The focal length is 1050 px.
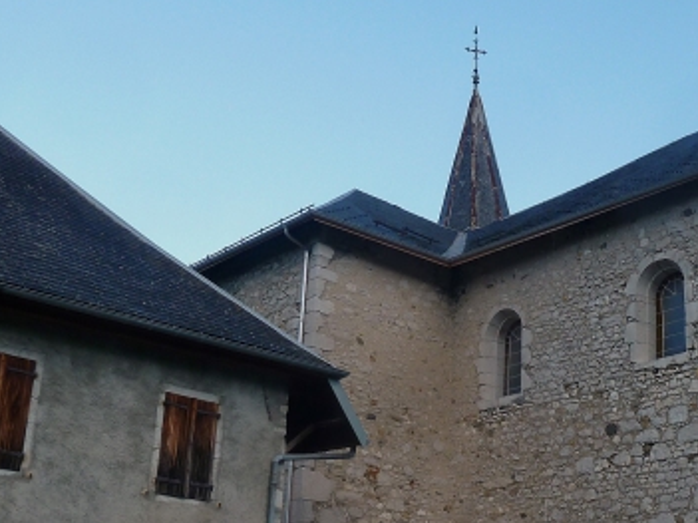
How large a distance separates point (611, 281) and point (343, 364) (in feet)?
13.1

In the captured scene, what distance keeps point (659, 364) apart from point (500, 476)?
316 centimetres

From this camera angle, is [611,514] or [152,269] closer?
[152,269]

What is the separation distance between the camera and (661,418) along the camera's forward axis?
498 inches

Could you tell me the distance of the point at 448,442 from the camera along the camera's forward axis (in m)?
15.9

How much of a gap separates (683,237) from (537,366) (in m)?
2.87

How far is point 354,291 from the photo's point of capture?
51.5ft

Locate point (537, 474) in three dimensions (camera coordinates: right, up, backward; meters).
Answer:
(2.61, -2.95, -14.22)

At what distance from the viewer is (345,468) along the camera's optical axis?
1455 cm

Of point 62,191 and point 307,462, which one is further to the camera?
point 307,462

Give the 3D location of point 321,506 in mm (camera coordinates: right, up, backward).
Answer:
(-377, -3310, -14157)

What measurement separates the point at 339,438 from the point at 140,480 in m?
2.34

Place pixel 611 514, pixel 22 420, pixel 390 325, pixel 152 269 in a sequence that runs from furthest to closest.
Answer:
pixel 390 325 → pixel 611 514 → pixel 152 269 → pixel 22 420

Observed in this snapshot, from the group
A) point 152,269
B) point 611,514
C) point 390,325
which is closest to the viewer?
point 152,269

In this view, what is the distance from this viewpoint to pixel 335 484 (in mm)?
14361

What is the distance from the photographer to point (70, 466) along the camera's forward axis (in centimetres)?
852

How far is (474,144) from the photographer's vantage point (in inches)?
1120

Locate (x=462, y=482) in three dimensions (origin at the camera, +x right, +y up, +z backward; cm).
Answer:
(169, -331, -1548)

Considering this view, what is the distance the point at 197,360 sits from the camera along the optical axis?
31.1ft

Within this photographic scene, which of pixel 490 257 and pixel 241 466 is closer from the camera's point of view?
pixel 241 466

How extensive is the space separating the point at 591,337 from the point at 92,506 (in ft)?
25.5

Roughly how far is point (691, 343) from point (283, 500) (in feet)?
18.8

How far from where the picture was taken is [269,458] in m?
9.65
